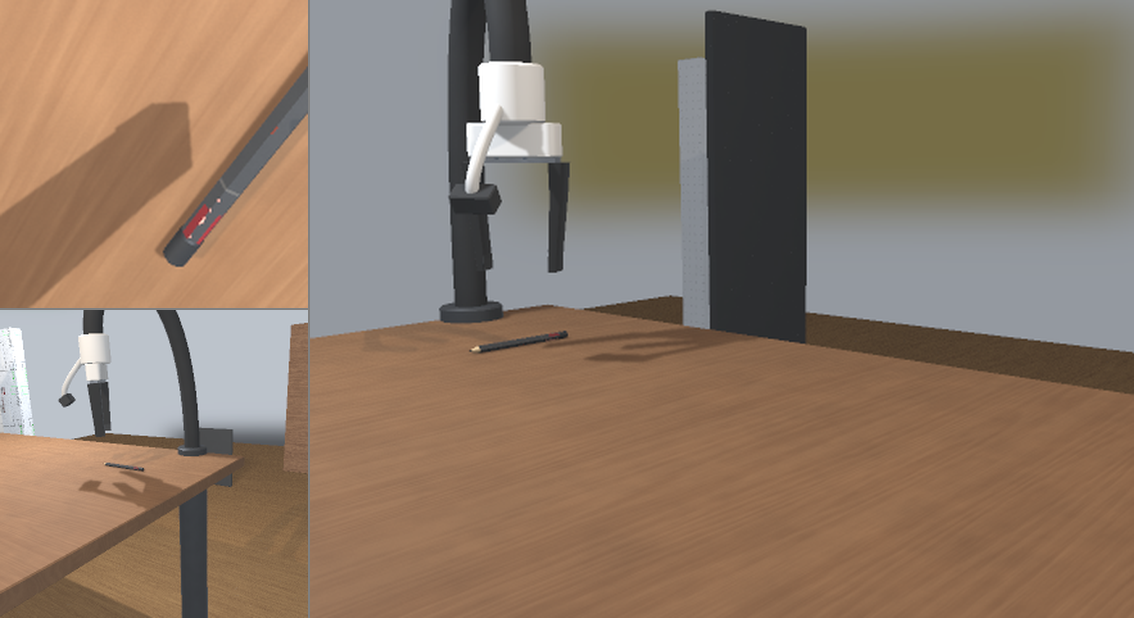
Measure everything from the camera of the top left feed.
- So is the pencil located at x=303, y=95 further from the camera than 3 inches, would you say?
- Yes.
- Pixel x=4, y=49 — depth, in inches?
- 7.9 inches.
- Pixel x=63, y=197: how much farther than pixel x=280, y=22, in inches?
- 1.9 inches.
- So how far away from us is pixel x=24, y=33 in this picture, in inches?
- 7.7 inches.
